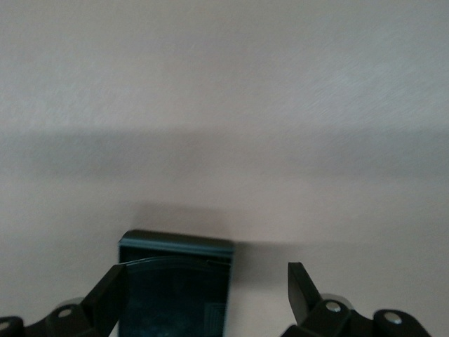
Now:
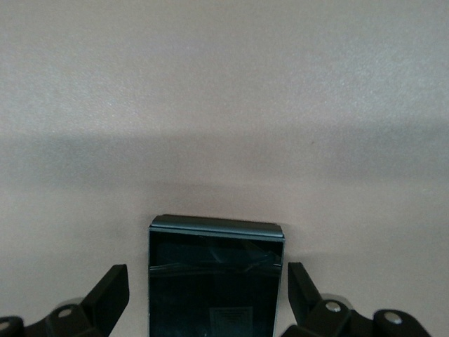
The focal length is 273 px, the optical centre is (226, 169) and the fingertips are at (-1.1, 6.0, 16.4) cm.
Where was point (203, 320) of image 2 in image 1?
[164, 322]
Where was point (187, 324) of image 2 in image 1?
[151, 325]
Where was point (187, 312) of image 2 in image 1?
[151, 314]
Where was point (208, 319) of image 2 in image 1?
[169, 321]
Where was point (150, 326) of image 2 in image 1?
[119, 326]
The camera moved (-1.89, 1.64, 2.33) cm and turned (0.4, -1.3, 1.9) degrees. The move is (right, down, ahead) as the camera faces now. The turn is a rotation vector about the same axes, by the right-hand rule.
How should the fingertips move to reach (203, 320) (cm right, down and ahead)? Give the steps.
Match in image 1: (164, 322)
Lens distortion: small
Corrected for the turn = (164, 322) rotated by (-0.4, 1.3, -1.9) degrees = (175, 326)
Disparity in x = 175 - 203 = -28 px
Pixels from centre = 175 - 226 = -51 px
Depth = (focal length * move right - pixels from centre * move ahead) / disparity = (273 * (-1.89) - (-51) * 2.33) / (-28) = (-515.97 - (-118.83)) / (-28) = -397.14 / (-28) = 14.2 cm
Right of the camera = (x - centre x) * depth / focal length = (203 - 226) * 14.2 / 273 = -1.2 cm
Down from the camera = (y - centre y) * depth / focal length = (320 - 169) * 14.2 / 273 = 7.9 cm
Offset = (right, down, depth) - fingertips = (-1.2, 7.9, 14.2) - (-1.1, 6.0, 16.4) = (-0.1, 1.9, -2.2) cm
Between the fingers? maybe
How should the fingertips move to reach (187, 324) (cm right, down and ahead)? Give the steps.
Match in image 1: (151, 325)
Lens distortion: small
Corrected for the turn = (151, 325) rotated by (-0.4, 1.3, -1.9) degrees = (163, 329)
Disparity in x = 163 - 187 = -24 px
Pixels from centre = 163 - 226 = -63 px
Depth = (focal length * move right - pixels from centre * move ahead) / disparity = (273 * (-1.89) - (-63) * 2.33) / (-24) = (-515.97 - (-146.79)) / (-24) = -369.18 / (-24) = 15.4 cm
Right of the camera ≈ -2.2 cm
Down from the camera ≈ 8.9 cm
Offset = (right, down, depth) - fingertips = (-2.2, 8.9, 15.4) - (-1.1, 6.0, 16.4) = (-1.1, 2.9, -1.0) cm
Between the fingers? no
